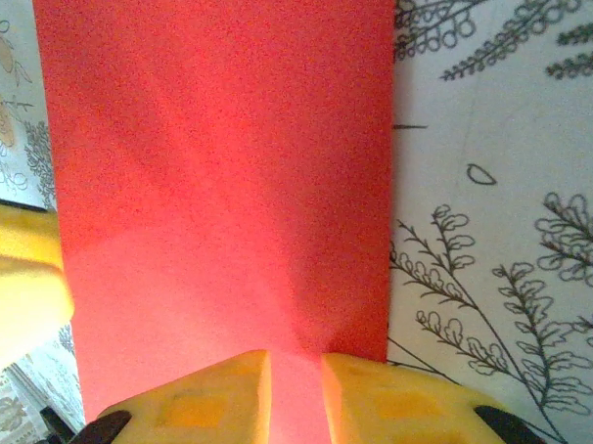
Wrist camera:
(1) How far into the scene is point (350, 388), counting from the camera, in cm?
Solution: 7.0 cm
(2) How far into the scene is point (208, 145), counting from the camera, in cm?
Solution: 8.5 cm
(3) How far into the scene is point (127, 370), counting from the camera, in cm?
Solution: 14.8 cm
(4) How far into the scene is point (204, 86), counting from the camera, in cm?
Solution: 7.9 cm
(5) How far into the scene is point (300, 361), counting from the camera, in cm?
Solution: 9.4 cm
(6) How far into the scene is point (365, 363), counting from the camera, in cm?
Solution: 8.0 cm
